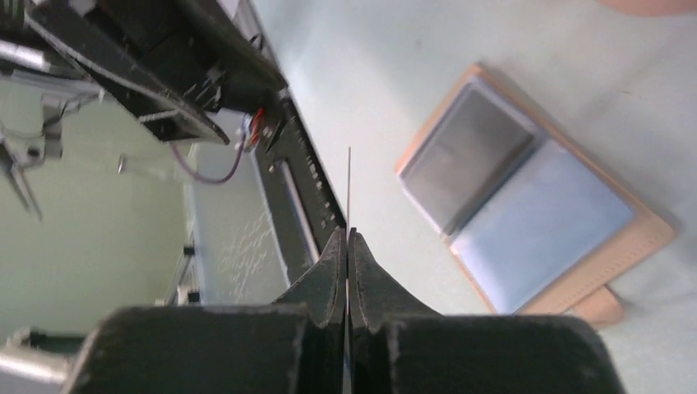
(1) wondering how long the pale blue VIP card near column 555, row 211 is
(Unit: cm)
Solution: 9.3 cm
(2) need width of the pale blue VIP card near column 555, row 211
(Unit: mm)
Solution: 59 mm
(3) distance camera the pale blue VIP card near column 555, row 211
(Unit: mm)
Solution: 192 mm
